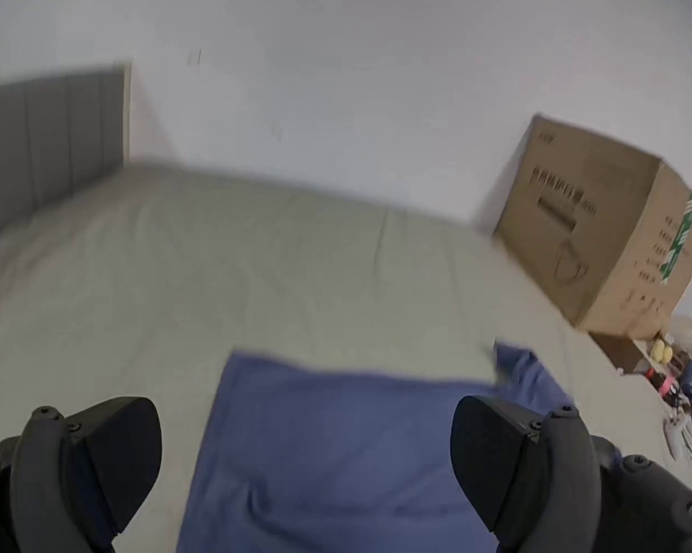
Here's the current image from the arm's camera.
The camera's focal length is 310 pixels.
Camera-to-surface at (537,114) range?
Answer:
About 96 centimeters
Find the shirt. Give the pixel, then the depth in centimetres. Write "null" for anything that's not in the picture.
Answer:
(327,470), 32 centimeters
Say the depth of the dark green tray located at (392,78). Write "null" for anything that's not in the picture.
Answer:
null
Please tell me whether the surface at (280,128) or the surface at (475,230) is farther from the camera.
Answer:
The surface at (475,230)
